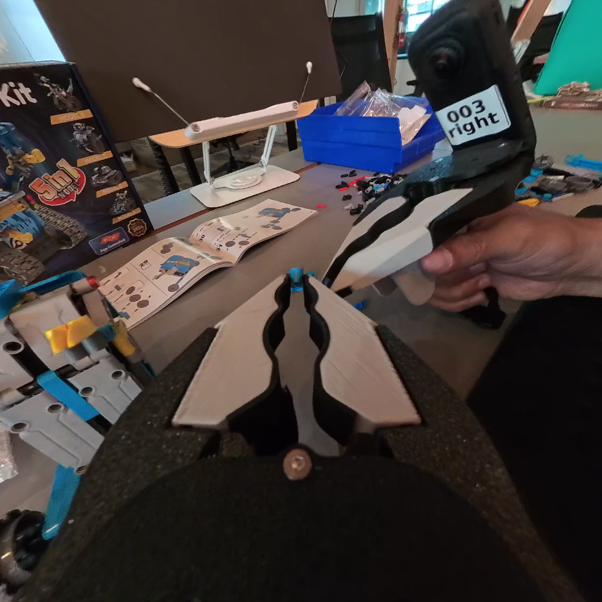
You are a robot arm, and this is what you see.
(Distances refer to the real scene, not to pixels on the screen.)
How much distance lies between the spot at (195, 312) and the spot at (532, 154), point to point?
Around 309 millimeters

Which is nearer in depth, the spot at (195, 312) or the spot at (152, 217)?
The spot at (195, 312)

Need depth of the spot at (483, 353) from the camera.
Around 211 millimeters

